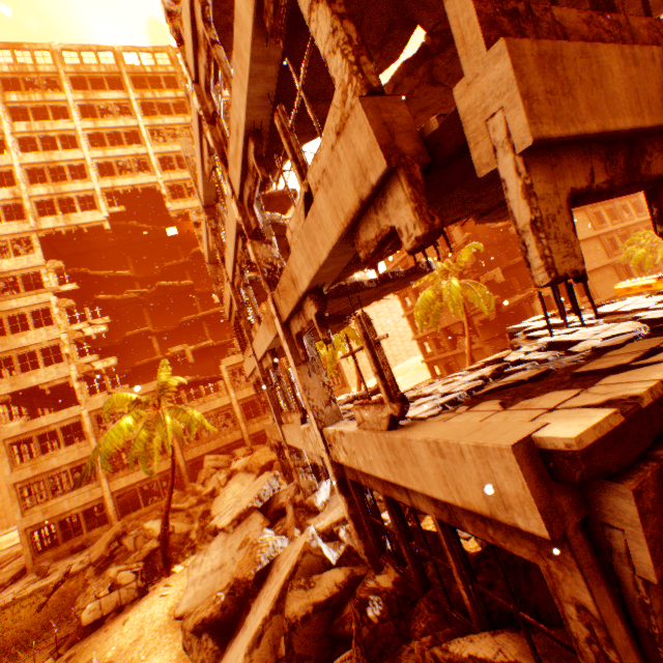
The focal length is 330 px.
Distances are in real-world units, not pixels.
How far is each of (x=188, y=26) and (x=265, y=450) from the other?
20814 mm

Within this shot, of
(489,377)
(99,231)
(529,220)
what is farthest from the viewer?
(99,231)

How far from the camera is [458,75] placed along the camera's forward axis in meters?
6.59

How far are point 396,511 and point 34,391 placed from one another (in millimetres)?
32056

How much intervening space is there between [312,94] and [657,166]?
5007mm

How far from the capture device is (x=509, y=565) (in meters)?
4.63

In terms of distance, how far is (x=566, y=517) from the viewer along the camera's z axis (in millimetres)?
2389

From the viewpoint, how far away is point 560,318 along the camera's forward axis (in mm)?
2453

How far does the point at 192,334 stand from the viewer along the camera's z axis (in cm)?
3812

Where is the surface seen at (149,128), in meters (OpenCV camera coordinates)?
(-17.14, -19.09, 31.25)

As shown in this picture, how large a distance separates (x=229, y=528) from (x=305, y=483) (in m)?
3.50

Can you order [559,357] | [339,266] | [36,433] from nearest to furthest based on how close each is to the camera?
[339,266] < [559,357] < [36,433]

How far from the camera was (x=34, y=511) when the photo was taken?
22.1 m

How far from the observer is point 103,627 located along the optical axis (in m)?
11.0

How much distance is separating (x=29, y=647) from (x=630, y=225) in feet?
183

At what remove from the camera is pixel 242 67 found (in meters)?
4.86

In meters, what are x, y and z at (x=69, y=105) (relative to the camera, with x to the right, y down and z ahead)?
(-23.09, -19.98, 29.27)

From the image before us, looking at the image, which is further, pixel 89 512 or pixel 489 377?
pixel 89 512

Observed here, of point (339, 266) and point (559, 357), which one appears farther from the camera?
point (559, 357)

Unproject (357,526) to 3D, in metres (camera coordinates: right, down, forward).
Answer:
(0.52, 3.88, 6.58)

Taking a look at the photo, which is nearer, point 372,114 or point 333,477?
point 372,114

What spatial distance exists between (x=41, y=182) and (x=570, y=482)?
41375mm

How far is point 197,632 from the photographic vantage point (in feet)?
25.3
